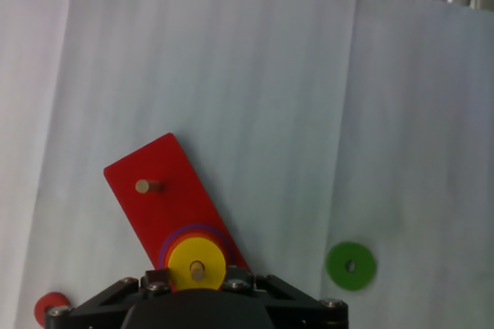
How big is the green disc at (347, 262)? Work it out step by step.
Real size ≈ 3.5 cm
Endpoints: (332, 247), (368, 283)
Size in the image = √((368 - 332)² + (283 - 247)²) = 51 px
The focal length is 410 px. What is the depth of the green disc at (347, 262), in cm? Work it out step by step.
Depth = focal length · real size / size in the image = 410 · 3.5 / 51 = 28.1 cm
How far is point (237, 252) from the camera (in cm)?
29.3
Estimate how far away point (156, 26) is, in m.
0.320
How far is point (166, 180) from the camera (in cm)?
29.7
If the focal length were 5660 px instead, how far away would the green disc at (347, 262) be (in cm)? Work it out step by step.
Depth = focal length · real size / size in the image = 5660 · 3.5 / 51 = 388.4 cm
